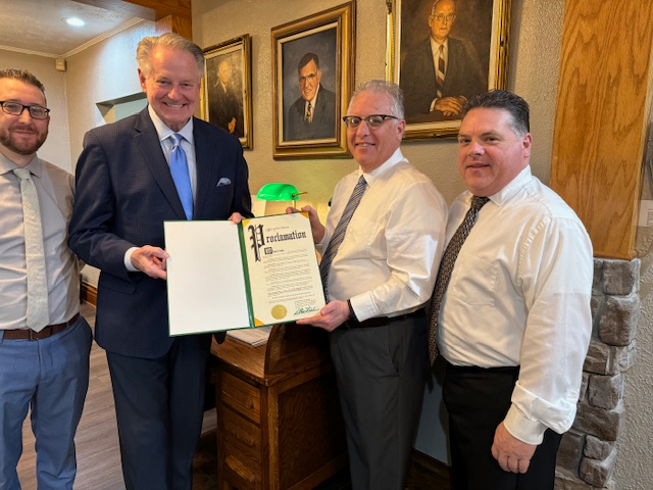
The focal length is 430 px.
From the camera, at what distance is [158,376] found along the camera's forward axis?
1.42 m

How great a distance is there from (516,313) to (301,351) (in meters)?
0.84

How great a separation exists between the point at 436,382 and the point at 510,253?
3.42 ft

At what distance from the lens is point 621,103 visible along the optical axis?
1288 mm

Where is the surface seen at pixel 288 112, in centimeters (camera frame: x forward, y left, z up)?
(251, 22, 76)

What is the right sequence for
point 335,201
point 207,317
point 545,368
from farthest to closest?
point 335,201 > point 207,317 > point 545,368

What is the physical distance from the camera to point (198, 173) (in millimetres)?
1427

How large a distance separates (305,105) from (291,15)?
52cm

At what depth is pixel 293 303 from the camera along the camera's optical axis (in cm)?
144

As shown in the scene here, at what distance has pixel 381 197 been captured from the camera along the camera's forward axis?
1.47 meters

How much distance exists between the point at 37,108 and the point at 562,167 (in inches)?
68.5

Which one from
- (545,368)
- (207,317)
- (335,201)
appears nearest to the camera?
(545,368)

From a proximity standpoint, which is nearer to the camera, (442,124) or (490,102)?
(490,102)

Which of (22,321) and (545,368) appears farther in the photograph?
(22,321)

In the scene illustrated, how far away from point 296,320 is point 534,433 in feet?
2.43

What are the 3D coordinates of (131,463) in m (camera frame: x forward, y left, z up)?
(1.46, 0.66, -0.73)

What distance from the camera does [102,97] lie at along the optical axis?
453 centimetres

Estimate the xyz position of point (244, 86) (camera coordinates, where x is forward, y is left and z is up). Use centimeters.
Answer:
(273, 52, 100)

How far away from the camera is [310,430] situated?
1.79 metres

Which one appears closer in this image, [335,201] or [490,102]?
[490,102]

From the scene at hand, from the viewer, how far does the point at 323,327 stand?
1.43m

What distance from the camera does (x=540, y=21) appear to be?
5.09 ft

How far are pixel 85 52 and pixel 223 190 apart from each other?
4.45 m
